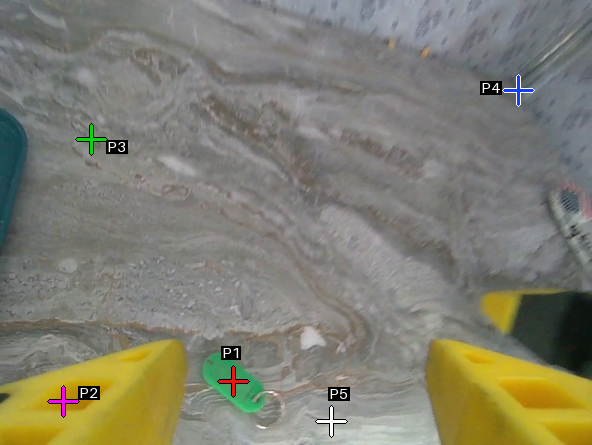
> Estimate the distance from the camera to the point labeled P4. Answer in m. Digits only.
0.772
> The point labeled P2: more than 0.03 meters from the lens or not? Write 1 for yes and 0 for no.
1
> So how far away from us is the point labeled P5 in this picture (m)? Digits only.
0.261
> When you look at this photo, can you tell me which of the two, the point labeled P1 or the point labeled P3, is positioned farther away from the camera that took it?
point labeled P3
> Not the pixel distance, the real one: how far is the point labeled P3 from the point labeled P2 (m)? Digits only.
0.265
